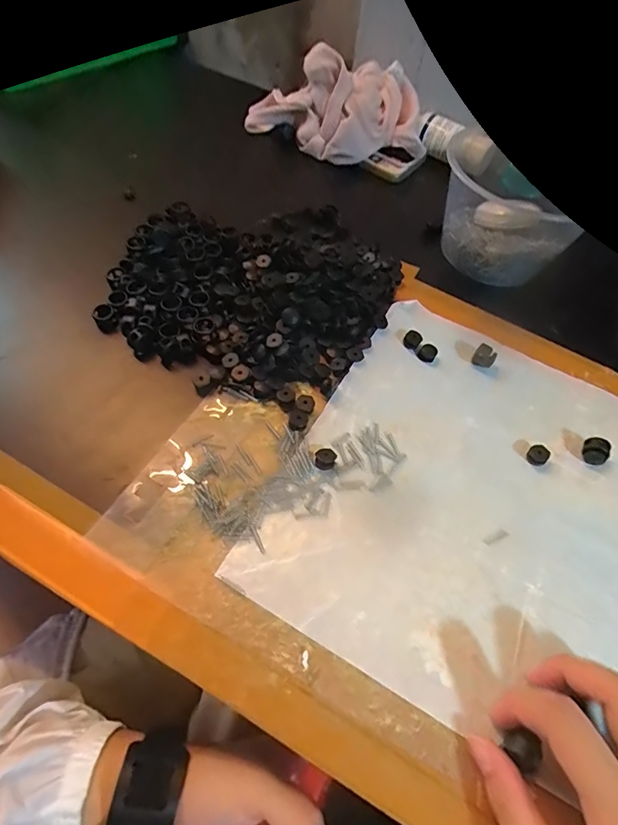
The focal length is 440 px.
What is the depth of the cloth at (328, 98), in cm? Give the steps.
Endpoints: (251, 106), (425, 153)
Actual size ≈ 20.1 cm
Size in the image = sqrt((425 - 251)^2 + (153 - 106)^2) = 180 px
Depth = focal length * actual size / size in the image = 440 * 20.1 / 180 = 49.1 cm
